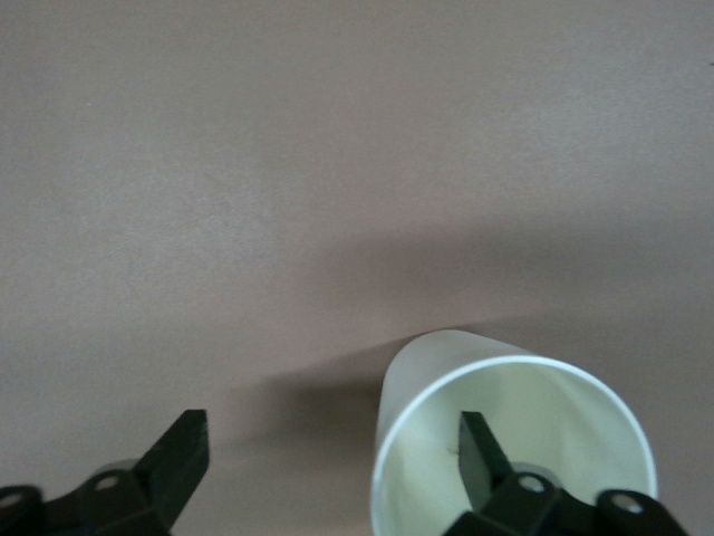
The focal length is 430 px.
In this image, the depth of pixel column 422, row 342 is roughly 18 centimeters.
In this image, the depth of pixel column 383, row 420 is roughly 14 centimeters.
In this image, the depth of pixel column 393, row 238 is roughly 19 centimeters.
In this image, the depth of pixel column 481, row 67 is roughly 19 centimeters.
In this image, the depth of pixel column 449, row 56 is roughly 19 centimeters.
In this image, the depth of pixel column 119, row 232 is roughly 19 centimeters.
